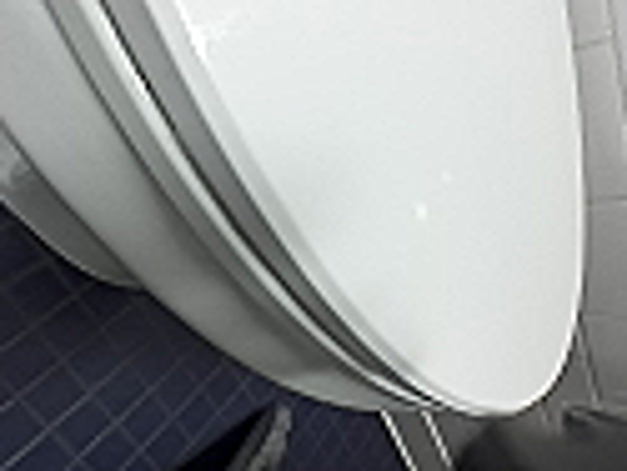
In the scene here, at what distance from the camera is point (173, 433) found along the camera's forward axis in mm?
607

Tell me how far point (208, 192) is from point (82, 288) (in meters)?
0.465

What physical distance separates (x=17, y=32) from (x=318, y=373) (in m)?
0.181

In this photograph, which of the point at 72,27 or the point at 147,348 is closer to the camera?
the point at 72,27

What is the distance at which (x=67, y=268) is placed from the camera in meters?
0.534

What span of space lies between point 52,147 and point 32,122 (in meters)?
0.010

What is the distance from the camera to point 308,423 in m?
0.782

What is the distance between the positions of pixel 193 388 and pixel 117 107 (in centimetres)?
56.0

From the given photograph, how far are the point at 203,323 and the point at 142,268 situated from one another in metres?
0.038

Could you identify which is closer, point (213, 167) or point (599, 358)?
point (213, 167)

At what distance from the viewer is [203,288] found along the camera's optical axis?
19.2 centimetres

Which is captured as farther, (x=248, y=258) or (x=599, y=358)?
(x=599, y=358)

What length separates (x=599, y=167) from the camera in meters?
0.441

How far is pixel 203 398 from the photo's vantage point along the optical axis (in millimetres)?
642

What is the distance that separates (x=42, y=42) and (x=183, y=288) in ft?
0.329

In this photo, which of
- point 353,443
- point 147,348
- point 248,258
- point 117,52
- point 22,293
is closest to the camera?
point 117,52

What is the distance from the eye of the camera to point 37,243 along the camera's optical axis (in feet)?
1.693

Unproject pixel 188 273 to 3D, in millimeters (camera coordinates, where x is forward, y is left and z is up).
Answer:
(188, 51, -16)

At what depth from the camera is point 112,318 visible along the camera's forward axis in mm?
565

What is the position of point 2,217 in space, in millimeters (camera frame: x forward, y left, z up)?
(496, 329, 18)

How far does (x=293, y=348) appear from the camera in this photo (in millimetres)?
209

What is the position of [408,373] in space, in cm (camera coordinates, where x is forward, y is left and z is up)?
(19.8, -4.3, -6.2)

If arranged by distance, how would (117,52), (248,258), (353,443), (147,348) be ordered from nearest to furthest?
(117,52) → (248,258) → (147,348) → (353,443)
